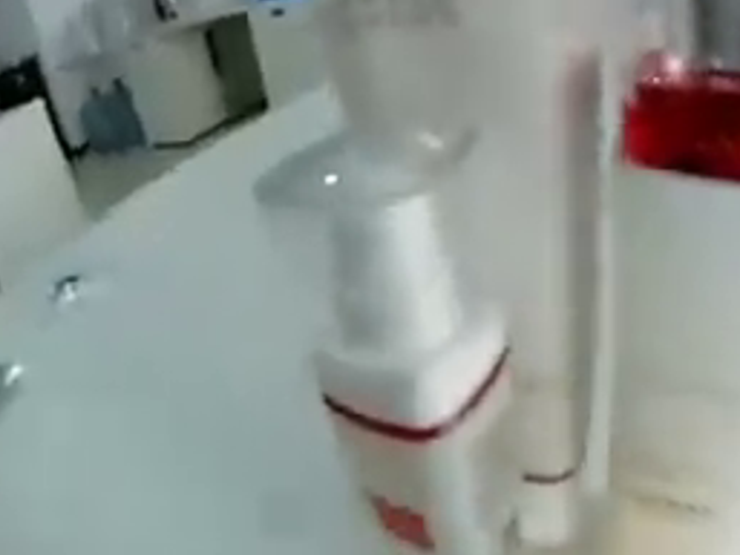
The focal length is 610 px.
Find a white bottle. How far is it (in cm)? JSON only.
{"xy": [410, 352], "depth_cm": 9.5}
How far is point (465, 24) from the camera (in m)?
0.084
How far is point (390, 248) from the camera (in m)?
0.088
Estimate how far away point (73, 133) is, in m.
3.569
